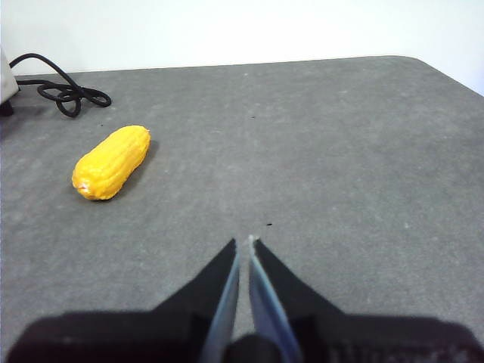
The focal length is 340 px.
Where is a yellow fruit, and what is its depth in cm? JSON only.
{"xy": [101, 172], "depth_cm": 33.3}
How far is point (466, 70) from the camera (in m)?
0.772
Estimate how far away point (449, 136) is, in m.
0.446
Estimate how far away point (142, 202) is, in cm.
34.8
